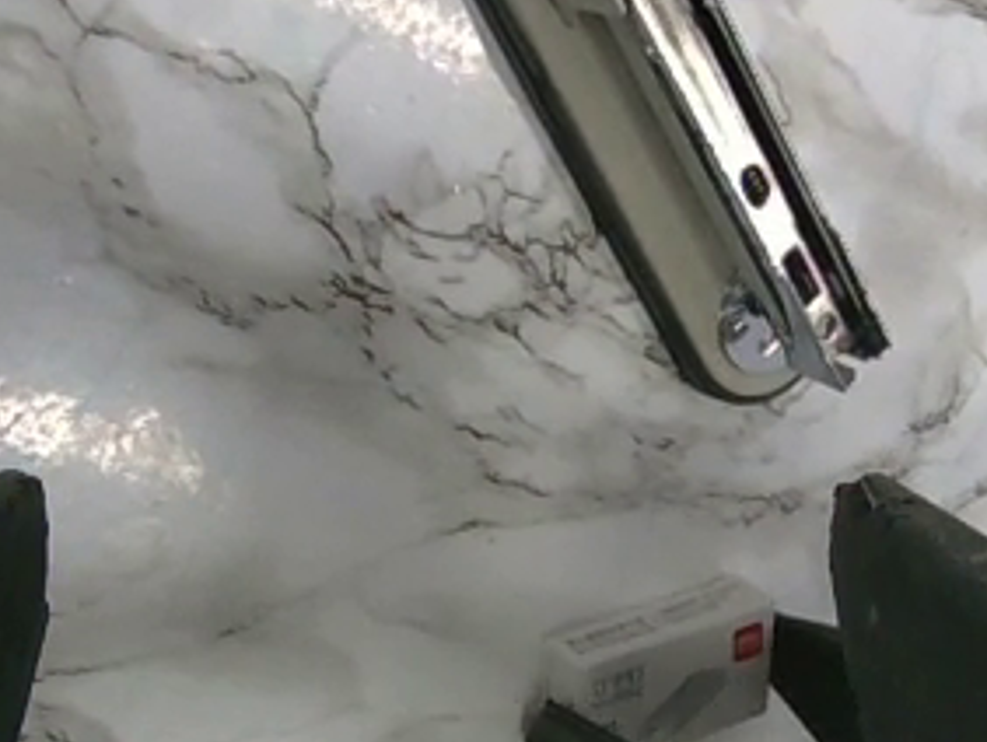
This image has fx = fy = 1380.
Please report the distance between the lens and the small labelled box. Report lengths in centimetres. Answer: 30.6 centimetres or so.
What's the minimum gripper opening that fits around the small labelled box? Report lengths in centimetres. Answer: 3.3 centimetres or so.
